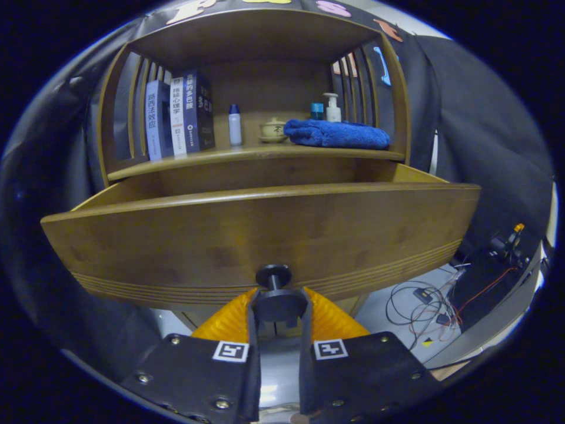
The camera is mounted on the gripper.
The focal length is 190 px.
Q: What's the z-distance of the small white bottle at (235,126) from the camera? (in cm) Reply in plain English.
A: The depth of the small white bottle at (235,126) is 45 centimetres.
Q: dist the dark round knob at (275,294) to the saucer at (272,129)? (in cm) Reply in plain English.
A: The distance of the dark round knob at (275,294) from the saucer at (272,129) is about 46 centimetres.
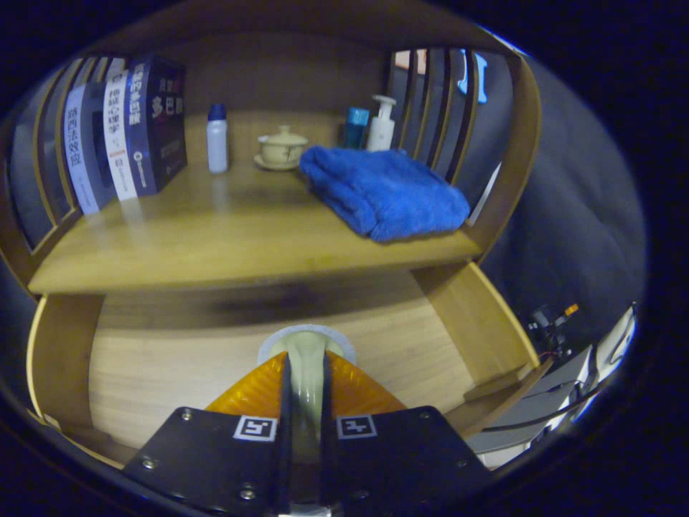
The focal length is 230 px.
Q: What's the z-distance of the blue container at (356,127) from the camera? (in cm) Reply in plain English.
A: The depth of the blue container at (356,127) is 35 centimetres.
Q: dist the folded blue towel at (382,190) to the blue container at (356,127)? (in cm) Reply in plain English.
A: The distance of the folded blue towel at (382,190) from the blue container at (356,127) is about 24 centimetres.
